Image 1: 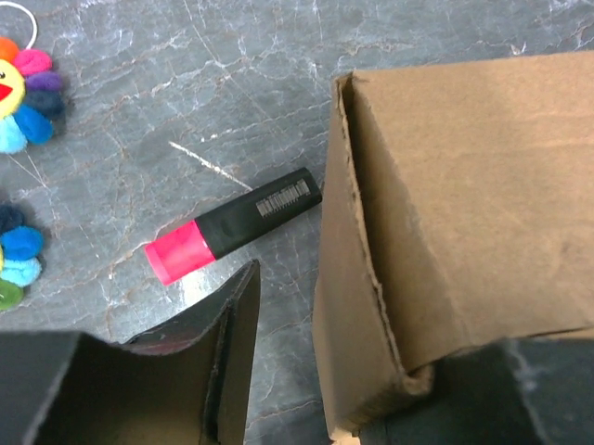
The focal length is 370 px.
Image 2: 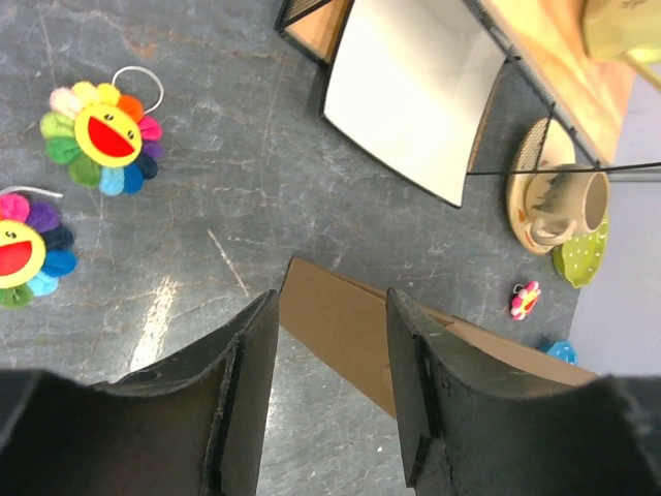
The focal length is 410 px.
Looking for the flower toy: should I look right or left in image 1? left
